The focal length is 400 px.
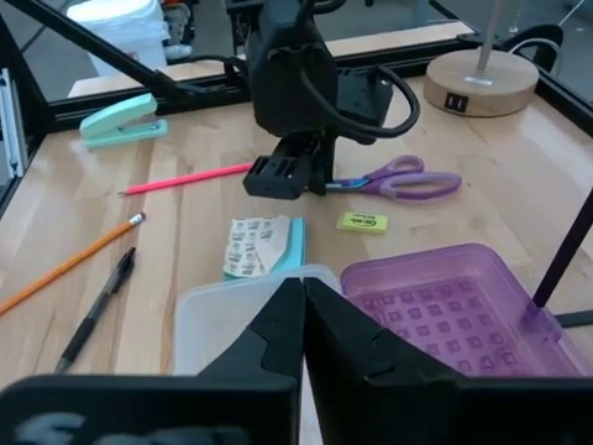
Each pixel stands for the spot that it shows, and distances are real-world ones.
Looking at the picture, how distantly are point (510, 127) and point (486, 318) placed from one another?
0.969 ft

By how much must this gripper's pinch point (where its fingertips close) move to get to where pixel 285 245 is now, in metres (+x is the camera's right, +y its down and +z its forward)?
(-0.012, 0.003, 0.275)

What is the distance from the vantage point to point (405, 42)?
69.0 centimetres

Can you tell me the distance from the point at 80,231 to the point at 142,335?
17.1 centimetres

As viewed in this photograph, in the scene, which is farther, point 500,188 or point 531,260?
point 500,188

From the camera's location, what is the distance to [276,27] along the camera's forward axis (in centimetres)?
26.0

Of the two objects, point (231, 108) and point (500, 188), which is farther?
point (231, 108)

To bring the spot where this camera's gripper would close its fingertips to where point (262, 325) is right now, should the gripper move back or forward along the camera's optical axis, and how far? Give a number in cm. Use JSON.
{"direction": "back", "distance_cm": 3.4}

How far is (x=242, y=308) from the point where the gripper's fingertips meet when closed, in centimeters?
24.8

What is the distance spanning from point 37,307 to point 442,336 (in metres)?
0.364

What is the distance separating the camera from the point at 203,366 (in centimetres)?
30.9

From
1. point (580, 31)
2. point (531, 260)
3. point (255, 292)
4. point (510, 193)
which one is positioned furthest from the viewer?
point (580, 31)

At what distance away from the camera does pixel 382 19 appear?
2992mm

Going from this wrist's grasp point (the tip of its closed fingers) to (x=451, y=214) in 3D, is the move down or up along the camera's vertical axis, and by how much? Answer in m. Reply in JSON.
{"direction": "up", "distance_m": 0.027}

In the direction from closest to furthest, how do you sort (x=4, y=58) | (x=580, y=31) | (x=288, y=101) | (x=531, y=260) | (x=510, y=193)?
1. (x=288, y=101)
2. (x=531, y=260)
3. (x=510, y=193)
4. (x=4, y=58)
5. (x=580, y=31)

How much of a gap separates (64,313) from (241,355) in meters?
0.364

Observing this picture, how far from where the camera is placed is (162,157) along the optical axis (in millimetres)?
525

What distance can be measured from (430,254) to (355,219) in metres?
0.089

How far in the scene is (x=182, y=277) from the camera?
378 mm

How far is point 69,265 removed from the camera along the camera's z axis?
15.44 inches

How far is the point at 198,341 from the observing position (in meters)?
0.324

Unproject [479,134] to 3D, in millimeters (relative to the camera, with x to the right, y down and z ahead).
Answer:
(226, -110, 516)

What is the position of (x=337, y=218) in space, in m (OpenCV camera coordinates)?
(0.042, -0.004, 0.425)

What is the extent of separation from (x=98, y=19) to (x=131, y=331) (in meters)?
1.907

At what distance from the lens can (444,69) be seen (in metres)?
0.570

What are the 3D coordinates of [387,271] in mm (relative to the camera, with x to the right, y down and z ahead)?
(76, 42, 347)

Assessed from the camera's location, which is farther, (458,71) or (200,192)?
(458,71)
